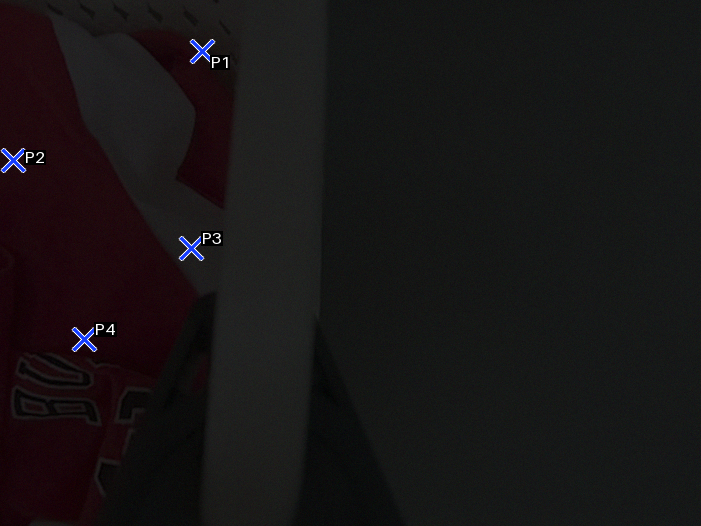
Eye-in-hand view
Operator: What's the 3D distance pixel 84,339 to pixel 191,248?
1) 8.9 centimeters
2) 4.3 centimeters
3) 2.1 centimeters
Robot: 2)
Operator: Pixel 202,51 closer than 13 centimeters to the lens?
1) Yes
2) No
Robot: 2)
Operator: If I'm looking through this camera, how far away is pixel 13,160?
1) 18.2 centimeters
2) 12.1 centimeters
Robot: 1)
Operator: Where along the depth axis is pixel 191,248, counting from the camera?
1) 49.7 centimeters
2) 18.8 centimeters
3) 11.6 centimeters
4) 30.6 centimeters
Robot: 2)
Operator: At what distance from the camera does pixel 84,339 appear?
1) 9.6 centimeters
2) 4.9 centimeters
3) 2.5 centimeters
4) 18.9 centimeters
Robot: 4)
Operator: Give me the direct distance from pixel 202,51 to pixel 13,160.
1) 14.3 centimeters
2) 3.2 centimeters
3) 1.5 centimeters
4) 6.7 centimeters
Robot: 4)
